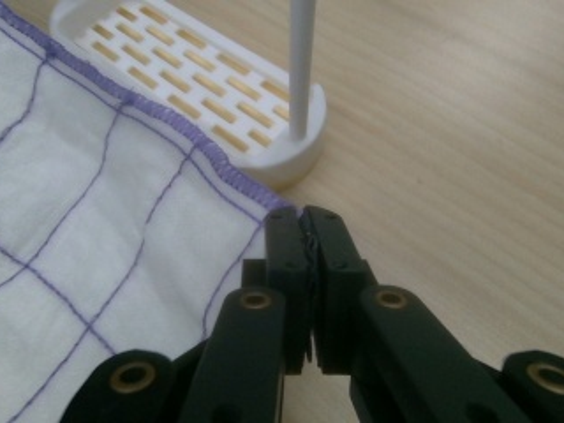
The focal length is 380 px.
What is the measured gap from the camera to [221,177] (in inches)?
6.44

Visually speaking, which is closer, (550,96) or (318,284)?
(318,284)

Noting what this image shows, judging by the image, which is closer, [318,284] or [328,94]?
[318,284]

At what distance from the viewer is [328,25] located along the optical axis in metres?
0.231

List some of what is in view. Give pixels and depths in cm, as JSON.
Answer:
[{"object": "cloth", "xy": [50, 203], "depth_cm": 18.0}]

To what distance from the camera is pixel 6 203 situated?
0.593ft

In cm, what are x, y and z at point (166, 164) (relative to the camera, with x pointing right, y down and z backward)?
(-5.3, -2.1, -17.3)

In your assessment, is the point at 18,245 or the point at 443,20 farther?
the point at 443,20

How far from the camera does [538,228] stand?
17.5 centimetres

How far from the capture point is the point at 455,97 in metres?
0.207

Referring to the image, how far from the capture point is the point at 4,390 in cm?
14.6

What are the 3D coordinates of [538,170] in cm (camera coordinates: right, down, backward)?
(12.2, -2.0, -18.8)

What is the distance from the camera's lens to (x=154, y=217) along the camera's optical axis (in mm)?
171

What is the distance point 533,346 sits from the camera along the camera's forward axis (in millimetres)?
154

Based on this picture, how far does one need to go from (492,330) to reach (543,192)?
7.2 centimetres

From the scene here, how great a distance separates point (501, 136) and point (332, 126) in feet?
0.276

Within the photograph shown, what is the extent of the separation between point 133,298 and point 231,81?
0.116 m

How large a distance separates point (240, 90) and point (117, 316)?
12.1 cm
